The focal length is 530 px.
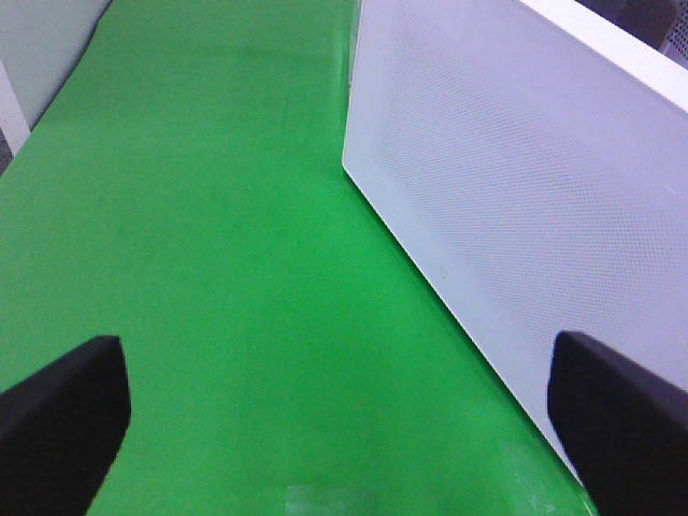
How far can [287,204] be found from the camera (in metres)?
0.501

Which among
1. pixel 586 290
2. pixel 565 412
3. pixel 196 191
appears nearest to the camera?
pixel 565 412

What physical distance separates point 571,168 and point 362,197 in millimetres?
257

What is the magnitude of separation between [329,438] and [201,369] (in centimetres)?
10.5

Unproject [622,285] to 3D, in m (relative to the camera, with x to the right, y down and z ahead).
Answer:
(0.141, 0.026, 0.269)

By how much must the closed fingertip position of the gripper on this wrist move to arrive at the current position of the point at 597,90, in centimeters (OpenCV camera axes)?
(11.9, -9.9, 12.9)

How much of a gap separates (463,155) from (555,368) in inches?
9.84

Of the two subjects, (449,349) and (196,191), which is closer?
(449,349)

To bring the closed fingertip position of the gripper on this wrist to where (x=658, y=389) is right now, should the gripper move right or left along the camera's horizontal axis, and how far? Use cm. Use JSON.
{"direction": "right", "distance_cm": 5.5}

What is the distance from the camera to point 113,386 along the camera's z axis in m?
0.112

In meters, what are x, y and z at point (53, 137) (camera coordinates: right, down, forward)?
(-0.295, -0.099, 0.546)

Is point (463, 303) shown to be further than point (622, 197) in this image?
Yes

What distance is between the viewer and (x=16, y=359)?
0.381m

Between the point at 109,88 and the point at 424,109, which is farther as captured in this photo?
the point at 109,88

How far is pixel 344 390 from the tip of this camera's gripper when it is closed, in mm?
272

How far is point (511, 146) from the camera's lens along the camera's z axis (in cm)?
31.1

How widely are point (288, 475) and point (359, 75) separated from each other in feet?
1.026

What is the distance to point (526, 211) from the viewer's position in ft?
1.032

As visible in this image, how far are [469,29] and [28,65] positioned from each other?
46.4cm

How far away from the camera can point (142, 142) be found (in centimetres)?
54.8

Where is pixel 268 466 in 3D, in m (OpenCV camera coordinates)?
(-0.047, 0.149, 0.343)

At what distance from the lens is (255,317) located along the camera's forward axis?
0.416 m

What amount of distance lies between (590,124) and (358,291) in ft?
0.761

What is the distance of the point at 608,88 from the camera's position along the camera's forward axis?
243mm

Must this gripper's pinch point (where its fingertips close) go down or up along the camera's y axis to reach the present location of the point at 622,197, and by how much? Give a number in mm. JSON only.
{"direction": "up", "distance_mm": 49}

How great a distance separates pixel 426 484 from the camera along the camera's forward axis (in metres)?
0.342

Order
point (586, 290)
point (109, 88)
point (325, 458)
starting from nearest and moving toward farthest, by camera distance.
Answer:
1. point (586, 290)
2. point (325, 458)
3. point (109, 88)
